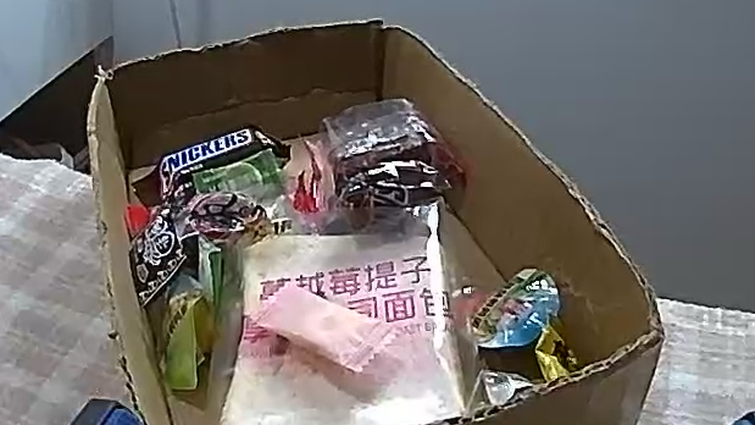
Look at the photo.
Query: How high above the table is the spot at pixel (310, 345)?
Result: It's 4.6 cm up.
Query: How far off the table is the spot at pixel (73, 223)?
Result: It's 0.0 cm up.
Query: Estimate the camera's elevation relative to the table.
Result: It's 23.2 cm up.
